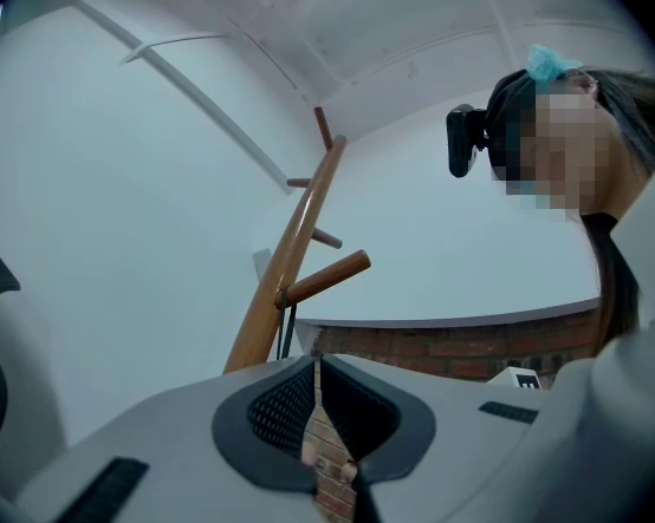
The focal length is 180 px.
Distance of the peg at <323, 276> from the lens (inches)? About 5.5 in.
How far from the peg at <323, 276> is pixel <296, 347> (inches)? About 25.4 in.
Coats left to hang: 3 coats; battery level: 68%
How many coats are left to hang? There are 3 coats left to hang.
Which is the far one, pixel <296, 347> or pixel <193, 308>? Pixel <296, 347>.
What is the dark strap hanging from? The dark strap is hanging from a peg on the wooden stand.
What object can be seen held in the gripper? Nothing that can be seen
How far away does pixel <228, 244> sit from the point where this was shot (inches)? About 26.6 in.
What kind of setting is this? It is an indoor room with white walls and some brickwork lower down.
